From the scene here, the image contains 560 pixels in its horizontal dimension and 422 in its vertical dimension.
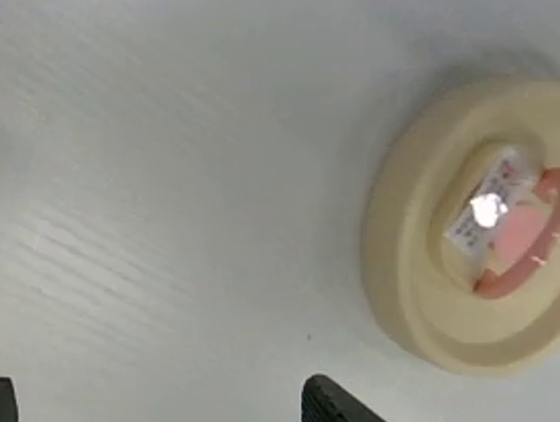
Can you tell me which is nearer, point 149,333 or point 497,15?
point 149,333

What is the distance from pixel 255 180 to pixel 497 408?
168mm

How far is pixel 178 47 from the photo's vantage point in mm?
251

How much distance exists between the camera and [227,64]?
261 millimetres

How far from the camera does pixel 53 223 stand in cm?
24.0

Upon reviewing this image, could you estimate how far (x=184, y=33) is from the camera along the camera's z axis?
252 mm

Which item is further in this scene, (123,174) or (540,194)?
(540,194)

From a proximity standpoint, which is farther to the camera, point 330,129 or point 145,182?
point 330,129

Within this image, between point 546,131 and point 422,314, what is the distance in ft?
0.271

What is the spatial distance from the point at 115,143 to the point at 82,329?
0.199 ft

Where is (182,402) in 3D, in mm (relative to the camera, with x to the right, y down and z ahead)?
(-35, 68, 276)

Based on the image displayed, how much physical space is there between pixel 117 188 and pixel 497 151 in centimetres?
14.1

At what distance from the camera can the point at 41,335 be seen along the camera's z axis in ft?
0.801

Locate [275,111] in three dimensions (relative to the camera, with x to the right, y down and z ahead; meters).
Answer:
(-0.002, -0.033, 0.274)

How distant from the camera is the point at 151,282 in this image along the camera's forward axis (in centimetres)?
26.2

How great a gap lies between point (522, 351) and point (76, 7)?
223 mm

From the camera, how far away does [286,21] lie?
270 mm

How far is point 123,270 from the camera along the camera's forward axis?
25.5 centimetres

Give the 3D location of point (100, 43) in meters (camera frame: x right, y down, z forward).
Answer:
(-0.054, -0.050, 0.238)

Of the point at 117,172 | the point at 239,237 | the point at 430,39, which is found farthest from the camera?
the point at 430,39

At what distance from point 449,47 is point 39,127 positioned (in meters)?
0.154

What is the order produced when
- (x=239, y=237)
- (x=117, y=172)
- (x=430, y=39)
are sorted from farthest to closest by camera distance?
(x=430, y=39)
(x=239, y=237)
(x=117, y=172)

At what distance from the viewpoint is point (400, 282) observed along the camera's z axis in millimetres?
293
